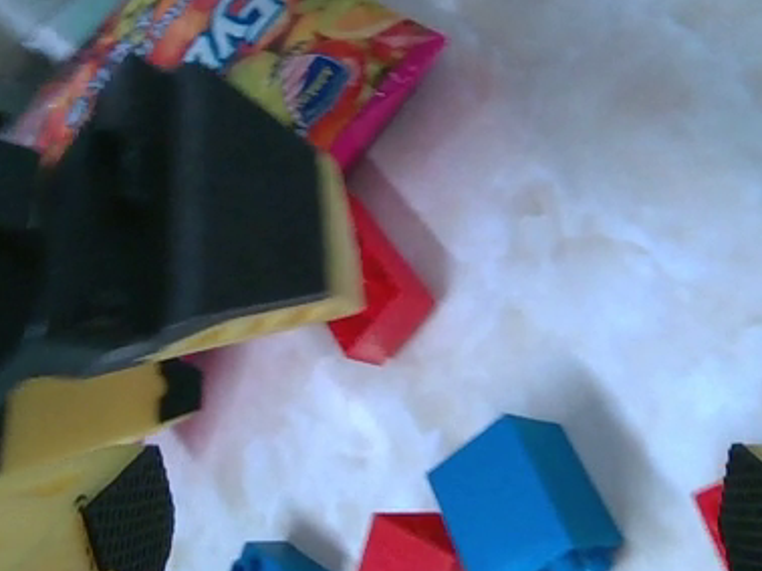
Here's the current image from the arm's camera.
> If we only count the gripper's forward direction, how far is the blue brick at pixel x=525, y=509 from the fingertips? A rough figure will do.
8 cm along the approach axis.
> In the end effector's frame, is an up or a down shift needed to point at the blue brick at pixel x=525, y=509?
Move the gripper down.
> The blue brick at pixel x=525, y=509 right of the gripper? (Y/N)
Y
